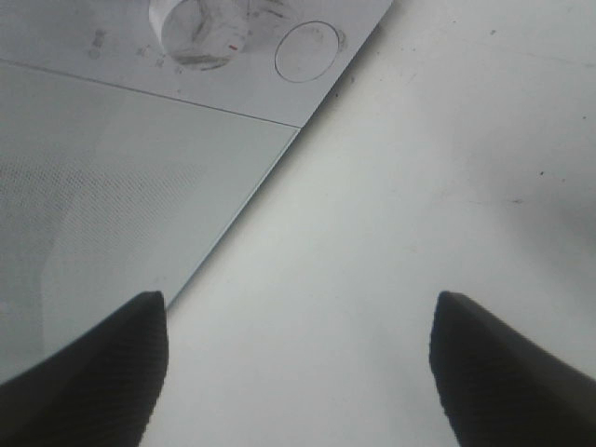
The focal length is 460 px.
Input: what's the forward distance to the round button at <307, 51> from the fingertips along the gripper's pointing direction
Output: I'd say 15.0 cm.
